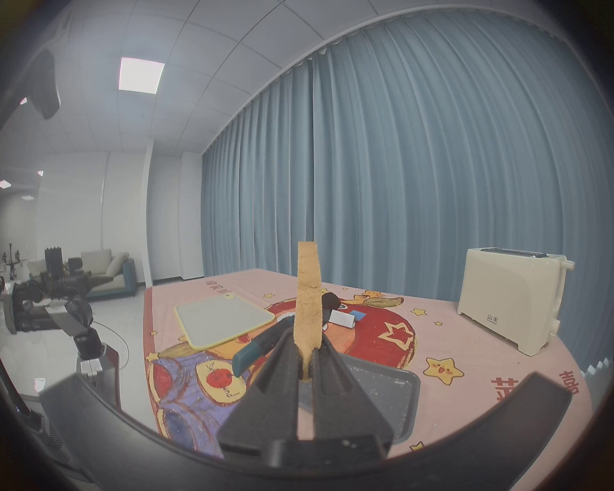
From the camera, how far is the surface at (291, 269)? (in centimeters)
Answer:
approx. 143.4 cm
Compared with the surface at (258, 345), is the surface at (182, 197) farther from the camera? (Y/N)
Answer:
Y
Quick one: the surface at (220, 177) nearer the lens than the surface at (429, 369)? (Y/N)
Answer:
N
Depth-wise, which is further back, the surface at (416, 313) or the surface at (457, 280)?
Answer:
the surface at (457, 280)
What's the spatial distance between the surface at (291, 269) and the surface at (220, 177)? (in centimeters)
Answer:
approx. 202.5 cm
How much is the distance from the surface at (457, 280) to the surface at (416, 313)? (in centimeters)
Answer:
approx. 61.5 cm
